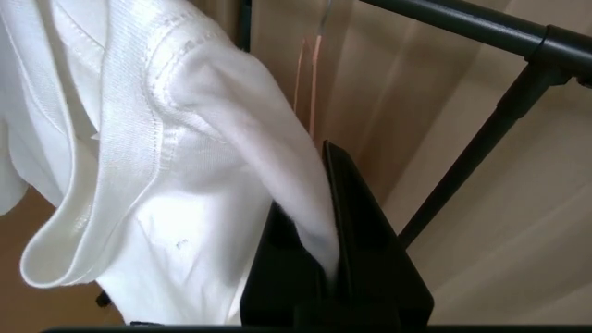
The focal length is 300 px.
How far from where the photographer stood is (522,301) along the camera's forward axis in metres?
0.666

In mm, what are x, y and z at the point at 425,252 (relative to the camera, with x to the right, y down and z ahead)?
(318, 204, 724)

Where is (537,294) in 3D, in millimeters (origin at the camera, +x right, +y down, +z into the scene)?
(522, 270, 631)

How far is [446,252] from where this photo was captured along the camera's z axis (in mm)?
684

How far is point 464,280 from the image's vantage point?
2.318ft

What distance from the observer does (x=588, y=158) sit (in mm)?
409

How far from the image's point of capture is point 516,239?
0.558 meters

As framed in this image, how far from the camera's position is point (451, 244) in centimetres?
66.0

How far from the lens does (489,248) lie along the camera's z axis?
0.606 meters

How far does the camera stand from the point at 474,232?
1.986 feet

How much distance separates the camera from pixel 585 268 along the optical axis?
1.753 feet
